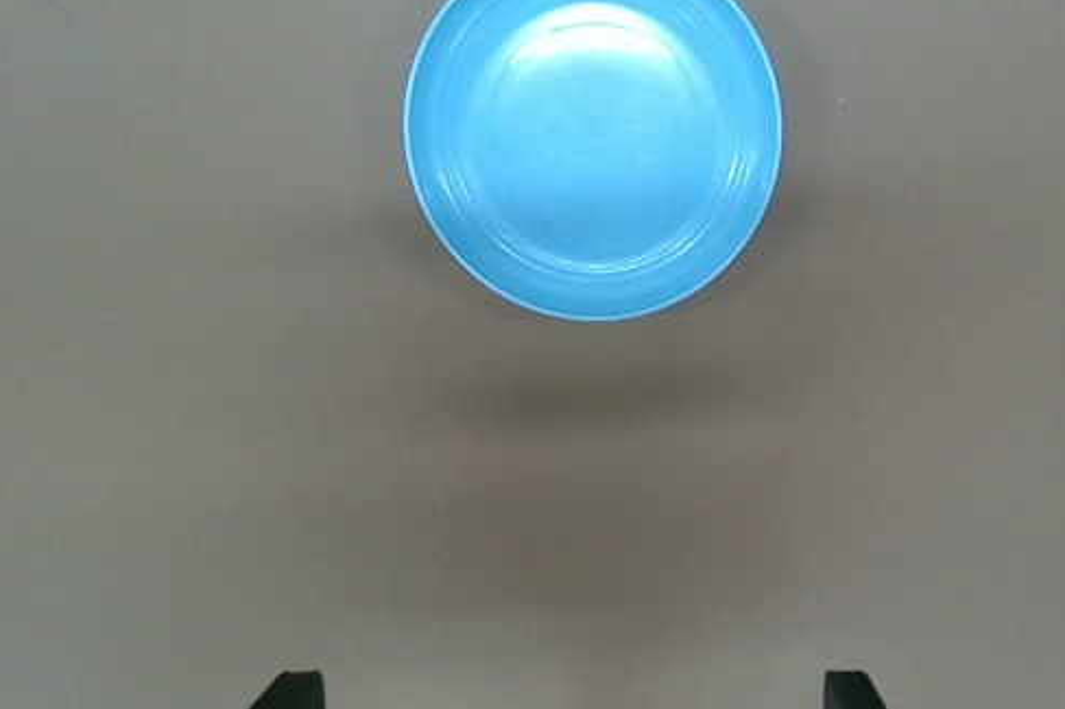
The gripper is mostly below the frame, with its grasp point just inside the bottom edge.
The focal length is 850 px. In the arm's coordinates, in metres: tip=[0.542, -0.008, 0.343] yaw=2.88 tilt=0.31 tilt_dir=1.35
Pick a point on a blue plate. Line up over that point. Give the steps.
Blue plate: pixel (596, 127)
Spot straight below the gripper: (602, 246)
Error right in the picture ≈ -0.002 m
Error up in the picture ≈ 0.066 m
Picture right, in the arm's axes = (cos(yaw), sin(yaw)) = (cos(2.88), sin(2.88)) = (-0.966, 0.259)
Picture up, in the arm's axes = (-sin(yaw), cos(yaw)) = (-0.259, -0.966)
Move = error right * picture right + error up * picture up = -0.002 * (-0.966, 0.259) + 0.066 * (-0.259, -0.966) = (-0.015, -0.064) m
Target = tip + move = (0.542, -0.008) + (-0.015, -0.064) = (0.527, -0.072) m
Distance to move = sqrt((-0.015)^2 + (-0.064)^2) = 0.066 m
Already lined up (within 0.02 m)? 0.066 >= 0.02, so no
